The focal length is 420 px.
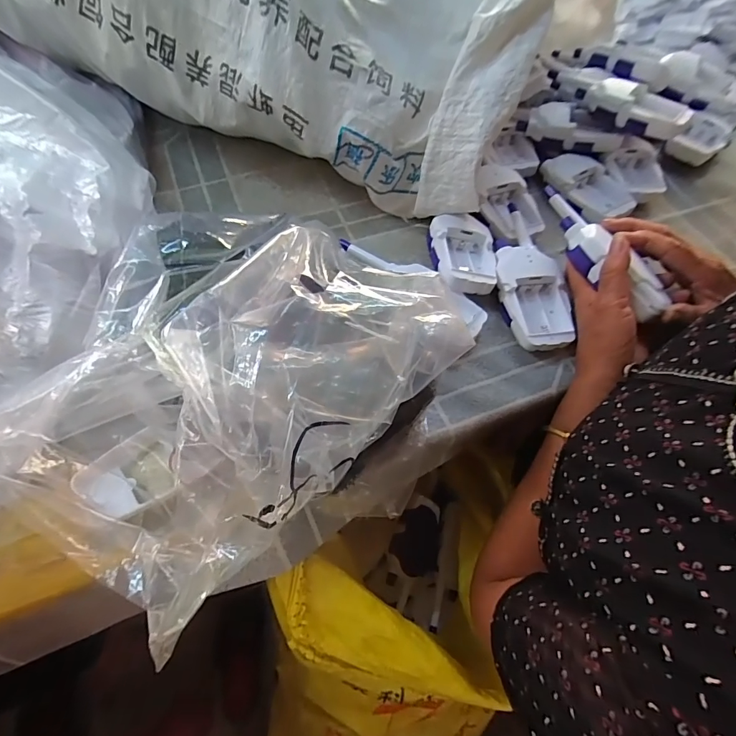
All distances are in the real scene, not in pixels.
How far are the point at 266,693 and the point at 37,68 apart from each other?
1.119m

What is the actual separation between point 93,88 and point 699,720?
2.336 feet

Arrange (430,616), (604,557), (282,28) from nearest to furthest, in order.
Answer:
1. (604,557)
2. (282,28)
3. (430,616)

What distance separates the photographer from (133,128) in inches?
18.91

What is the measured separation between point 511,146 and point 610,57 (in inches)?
5.23

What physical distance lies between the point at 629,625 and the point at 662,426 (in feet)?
0.373

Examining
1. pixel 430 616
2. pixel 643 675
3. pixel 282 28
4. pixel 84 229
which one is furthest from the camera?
pixel 430 616

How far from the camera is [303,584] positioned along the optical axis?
1.143 feet

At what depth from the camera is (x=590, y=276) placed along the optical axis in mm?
367

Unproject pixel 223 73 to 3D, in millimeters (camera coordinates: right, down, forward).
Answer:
(-137, -280, 397)

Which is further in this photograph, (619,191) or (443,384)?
(619,191)

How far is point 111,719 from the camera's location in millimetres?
738

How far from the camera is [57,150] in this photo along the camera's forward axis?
1.148 ft

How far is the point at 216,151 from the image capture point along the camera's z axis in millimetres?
514

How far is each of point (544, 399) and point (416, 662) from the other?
250 mm

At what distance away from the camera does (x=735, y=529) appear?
0.172 metres

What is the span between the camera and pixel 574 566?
23.6 centimetres

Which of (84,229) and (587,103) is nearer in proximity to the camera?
(84,229)

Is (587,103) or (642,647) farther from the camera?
(587,103)

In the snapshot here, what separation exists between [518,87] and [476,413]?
0.918 ft

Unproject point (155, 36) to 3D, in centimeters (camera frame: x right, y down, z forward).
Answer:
(-19.6, -30.5, 38.5)

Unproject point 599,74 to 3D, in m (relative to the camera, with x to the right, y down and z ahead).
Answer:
(0.265, -0.336, 0.478)

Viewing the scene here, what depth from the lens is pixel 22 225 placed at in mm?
328
